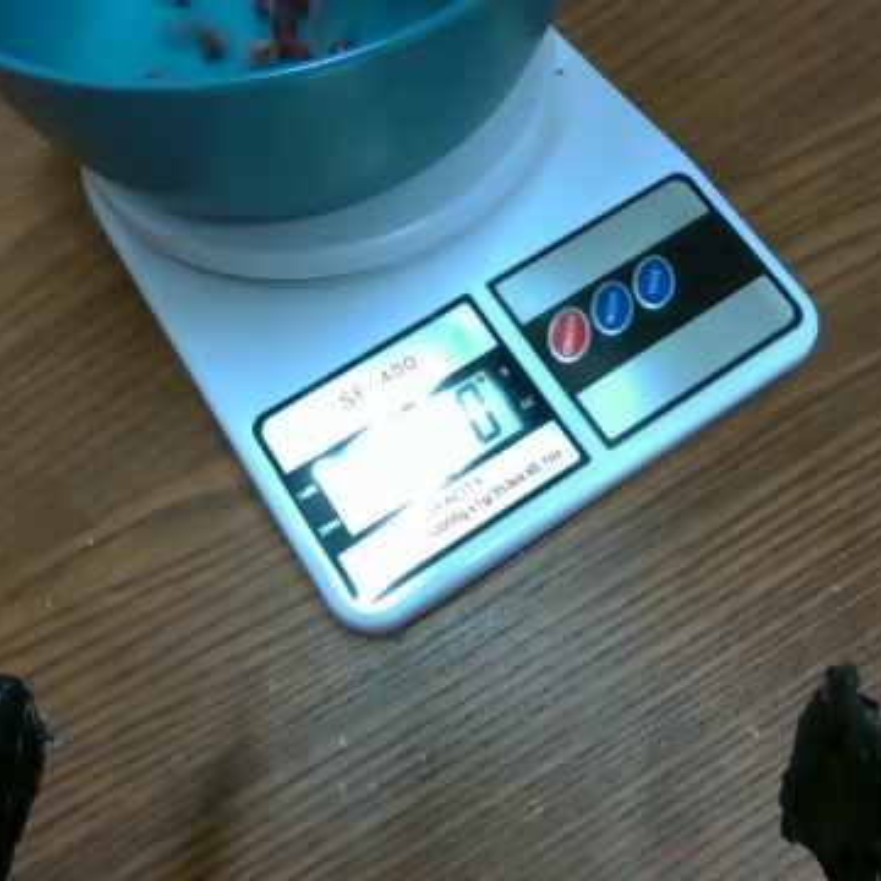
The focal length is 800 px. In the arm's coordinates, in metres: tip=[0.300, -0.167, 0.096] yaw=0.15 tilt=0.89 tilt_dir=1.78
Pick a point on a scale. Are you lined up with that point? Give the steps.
Scale: pixel (466, 341)
Spot straight below the gripper: (452, 765)
Error right in the image ≈ 0.004 m
Error up in the image ≈ 0.102 m
Image right, in the arm's axes = (cos(yaw), sin(yaw)) = (cos(0.15), sin(0.15)) = (0.989, 0.149)
Image up, in the arm's axes = (-sin(yaw), cos(yaw)) = (-0.149, 0.989)
Move = error right · image right + error up · image up = 0.004 · (0.989, 0.149) + 0.102 · (-0.149, 0.989) = (-0.011, 0.101) m
Goal = tip + move = (0.300, -0.167) + (-0.011, 0.101) = (0.289, -0.066) m
Length of the move = √((-0.011)² + 0.101²) = 0.102 m
Lined up (within 0.02 m)? 0.102 ≥ 0.02, so no
